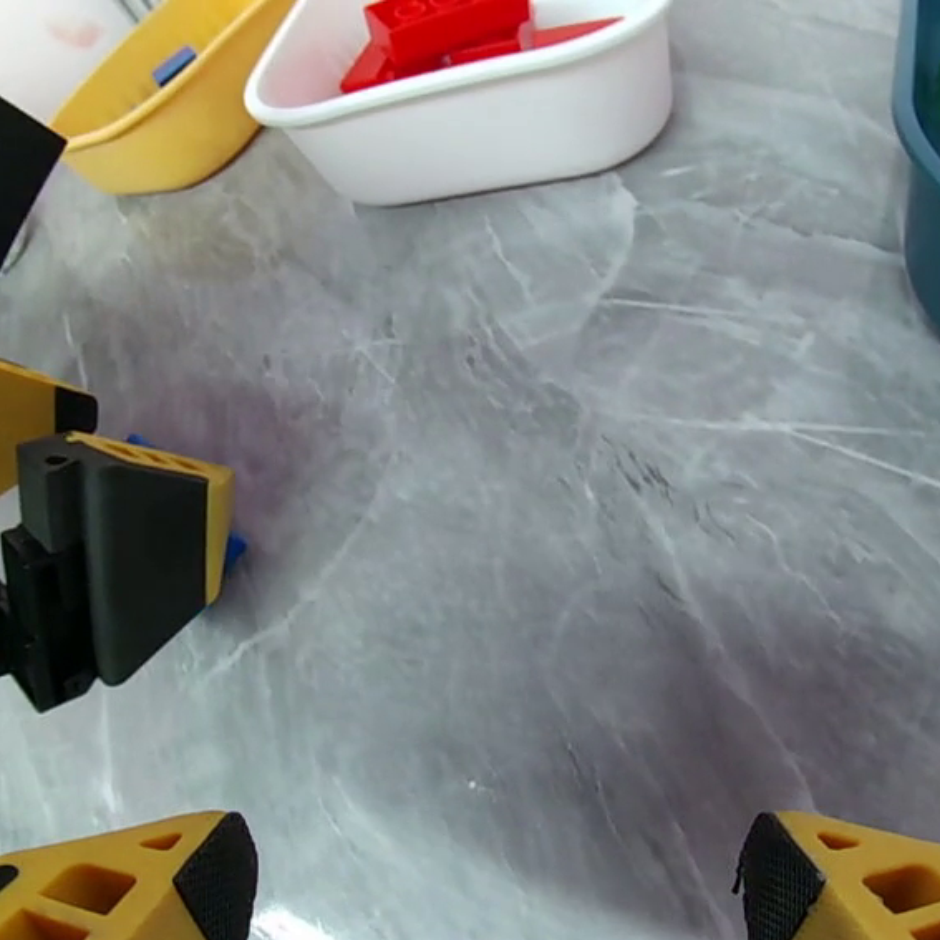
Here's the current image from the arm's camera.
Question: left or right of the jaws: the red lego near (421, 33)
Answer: left

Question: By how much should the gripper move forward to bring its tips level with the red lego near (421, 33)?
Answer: 9.2 inches

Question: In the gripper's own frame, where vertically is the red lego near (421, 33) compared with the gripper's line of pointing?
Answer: up by 5.8 inches

